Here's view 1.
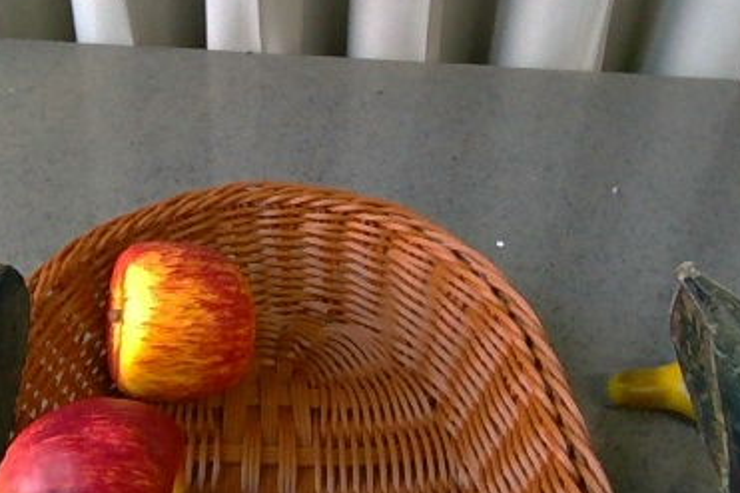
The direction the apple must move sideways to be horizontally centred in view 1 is right.
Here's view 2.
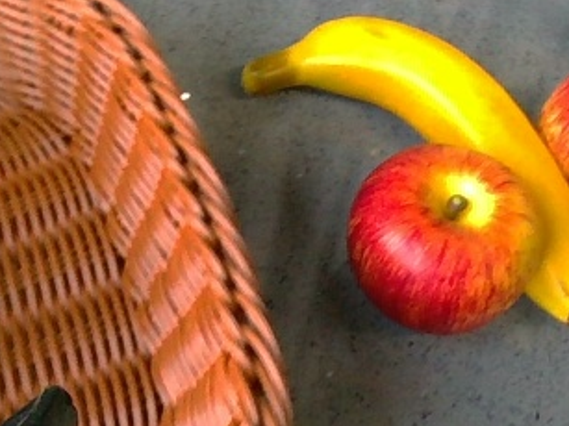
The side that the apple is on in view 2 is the right.
